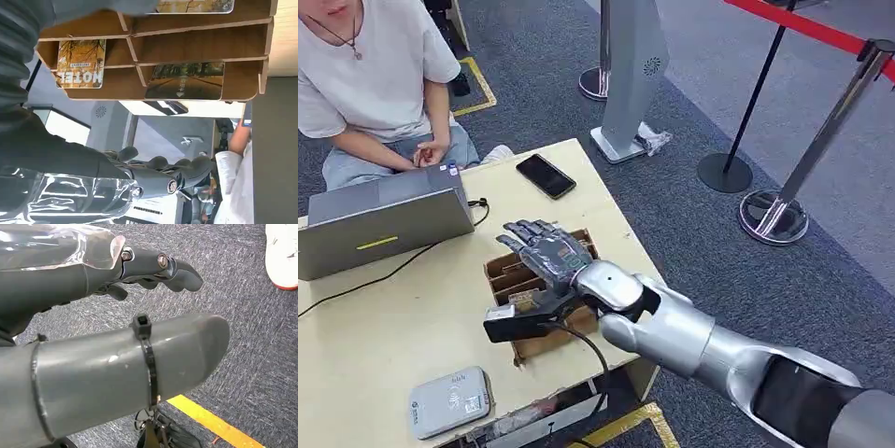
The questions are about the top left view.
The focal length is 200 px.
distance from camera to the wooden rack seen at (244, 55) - 0.135m
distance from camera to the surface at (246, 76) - 0.156m
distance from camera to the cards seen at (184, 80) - 0.141m
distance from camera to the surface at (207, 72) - 0.140m
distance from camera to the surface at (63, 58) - 0.194m
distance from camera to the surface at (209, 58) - 0.144m
